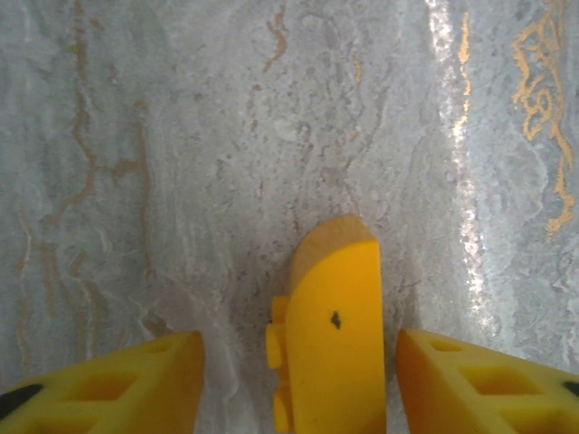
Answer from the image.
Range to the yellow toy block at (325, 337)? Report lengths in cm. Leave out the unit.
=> 6.9
